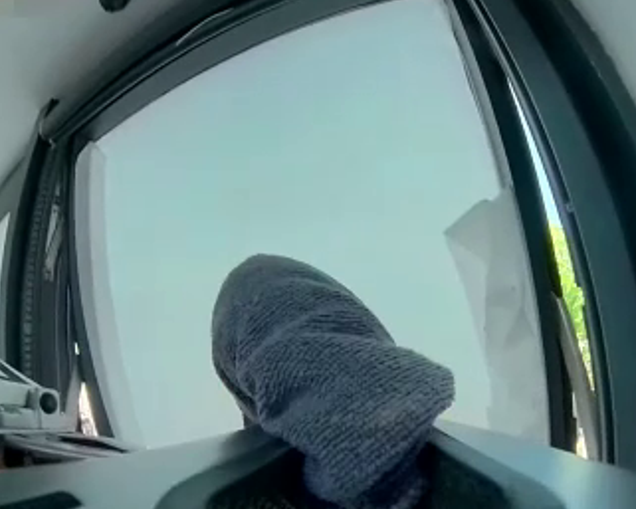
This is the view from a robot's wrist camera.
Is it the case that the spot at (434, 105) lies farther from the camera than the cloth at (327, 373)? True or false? true
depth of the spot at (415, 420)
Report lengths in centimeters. 6.3
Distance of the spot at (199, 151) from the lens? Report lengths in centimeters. 48.5
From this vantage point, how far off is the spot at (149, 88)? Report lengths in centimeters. 50.2
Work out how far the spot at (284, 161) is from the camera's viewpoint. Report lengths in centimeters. 42.5
